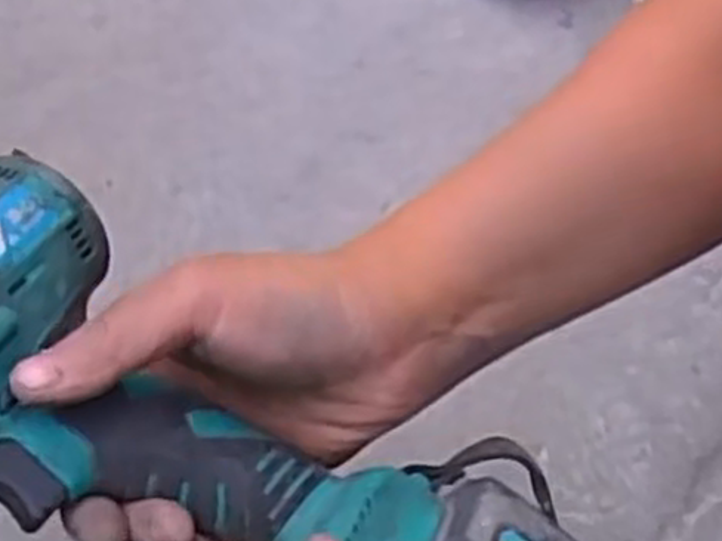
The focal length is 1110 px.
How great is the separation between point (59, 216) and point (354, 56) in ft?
1.082

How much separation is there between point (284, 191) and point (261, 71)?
7.6 cm

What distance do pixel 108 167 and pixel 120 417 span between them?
313 mm

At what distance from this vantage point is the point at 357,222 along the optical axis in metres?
0.626

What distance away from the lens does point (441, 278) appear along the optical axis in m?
0.357

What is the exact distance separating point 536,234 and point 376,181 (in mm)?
280

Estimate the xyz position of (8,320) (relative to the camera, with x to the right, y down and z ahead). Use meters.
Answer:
(-0.105, 0.015, 0.324)

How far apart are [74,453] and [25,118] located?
1.194 ft

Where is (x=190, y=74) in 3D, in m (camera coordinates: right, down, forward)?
(-0.102, -0.117, 0.647)

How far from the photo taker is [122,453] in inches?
13.31

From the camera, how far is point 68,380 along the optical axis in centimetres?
31.7

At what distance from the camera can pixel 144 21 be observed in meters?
0.674

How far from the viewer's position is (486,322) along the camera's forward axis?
0.366m

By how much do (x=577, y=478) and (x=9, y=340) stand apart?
13.30 inches

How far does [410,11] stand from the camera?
2.175ft

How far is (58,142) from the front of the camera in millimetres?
637

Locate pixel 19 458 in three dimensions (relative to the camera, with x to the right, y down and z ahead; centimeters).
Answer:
(-10.0, 5.6, 32.4)

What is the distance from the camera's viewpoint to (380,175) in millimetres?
634
